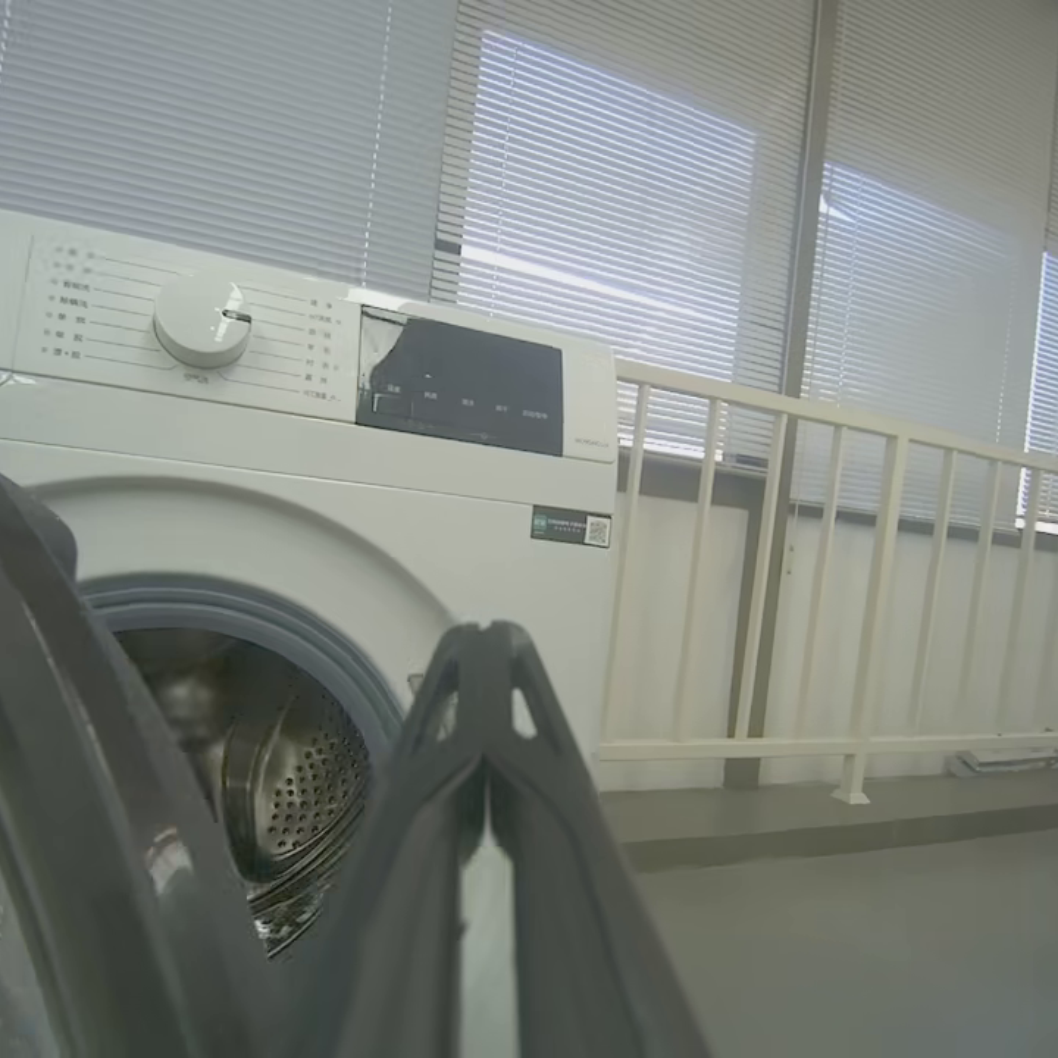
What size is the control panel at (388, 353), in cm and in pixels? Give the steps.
Real size ~ 36.7 cm
Opposite edges: (23, 296), (613, 389)
Size in pixels = sqrt((613 - 23)**2 + (389 - 296)**2) = 597 px
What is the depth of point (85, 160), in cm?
110.5
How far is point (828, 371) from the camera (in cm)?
164.1
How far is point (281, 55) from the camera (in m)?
1.19
